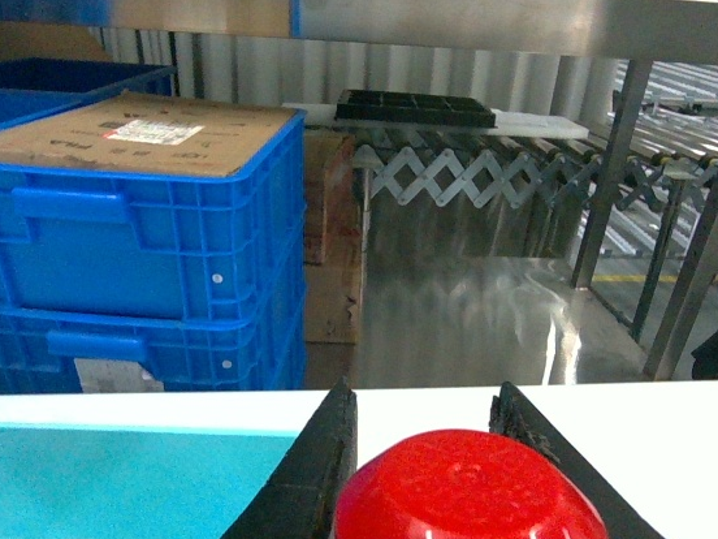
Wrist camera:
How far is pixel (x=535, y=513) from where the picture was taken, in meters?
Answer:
0.066 m or so.
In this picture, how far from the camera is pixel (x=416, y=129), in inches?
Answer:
Somewhere near 58.9 in.
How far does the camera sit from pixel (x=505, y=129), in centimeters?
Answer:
154.0 cm or so.
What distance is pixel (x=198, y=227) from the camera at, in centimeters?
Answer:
About 50.9 cm.
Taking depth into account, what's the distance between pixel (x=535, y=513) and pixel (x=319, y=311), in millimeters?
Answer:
approx 975 mm
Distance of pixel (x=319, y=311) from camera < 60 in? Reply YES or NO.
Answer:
YES
